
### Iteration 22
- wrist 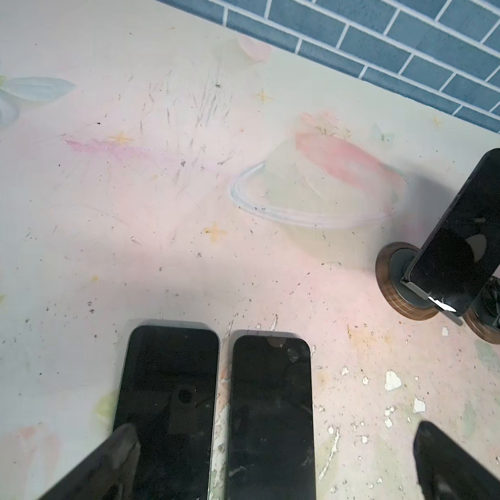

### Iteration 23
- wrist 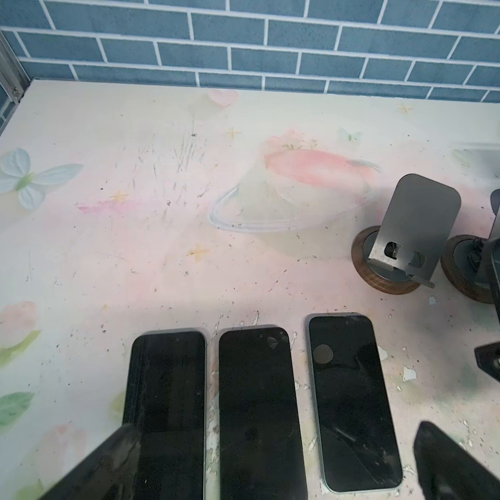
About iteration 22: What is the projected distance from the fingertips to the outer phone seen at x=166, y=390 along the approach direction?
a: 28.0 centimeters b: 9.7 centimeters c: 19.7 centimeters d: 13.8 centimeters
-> b
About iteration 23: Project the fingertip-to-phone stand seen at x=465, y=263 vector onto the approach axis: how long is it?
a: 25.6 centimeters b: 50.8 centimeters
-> a
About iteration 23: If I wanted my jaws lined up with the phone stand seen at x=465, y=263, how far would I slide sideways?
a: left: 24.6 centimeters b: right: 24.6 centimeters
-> b
